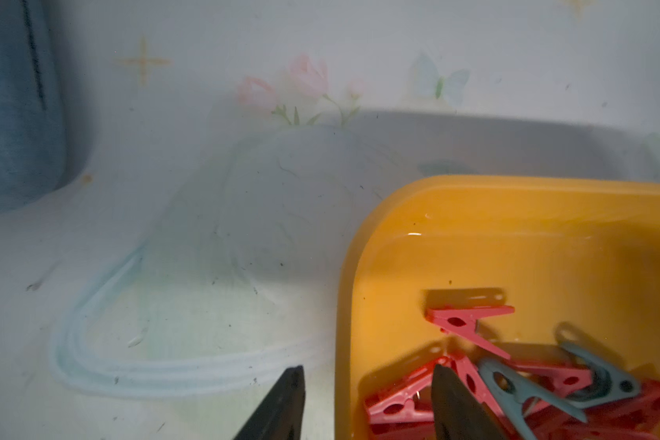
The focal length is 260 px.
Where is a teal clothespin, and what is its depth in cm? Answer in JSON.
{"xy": [613, 385], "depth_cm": 17.3}
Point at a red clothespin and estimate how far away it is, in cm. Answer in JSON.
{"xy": [456, 320], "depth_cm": 16.9}
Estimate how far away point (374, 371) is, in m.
0.161
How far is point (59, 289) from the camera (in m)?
0.145
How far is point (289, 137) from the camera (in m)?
0.174
